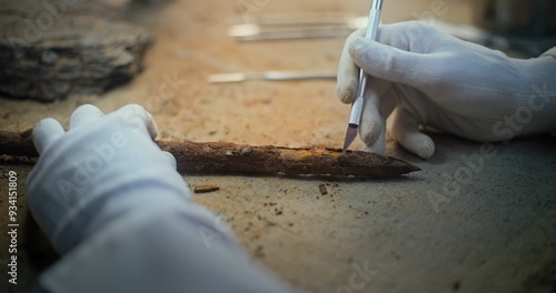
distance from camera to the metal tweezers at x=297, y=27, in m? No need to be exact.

0.68

